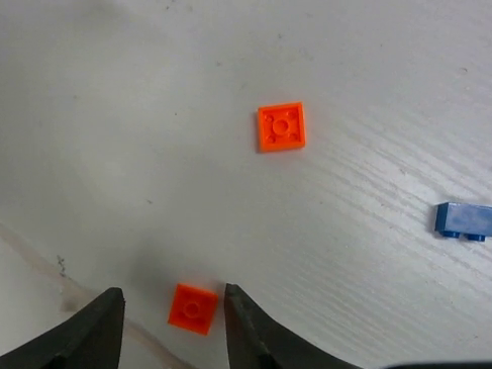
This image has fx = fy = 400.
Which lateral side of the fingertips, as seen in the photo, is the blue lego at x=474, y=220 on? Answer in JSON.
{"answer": "right"}
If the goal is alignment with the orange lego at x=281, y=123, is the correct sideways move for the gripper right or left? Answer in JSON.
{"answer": "right"}
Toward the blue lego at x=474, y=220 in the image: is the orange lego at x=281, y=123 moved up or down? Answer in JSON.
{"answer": "down"}
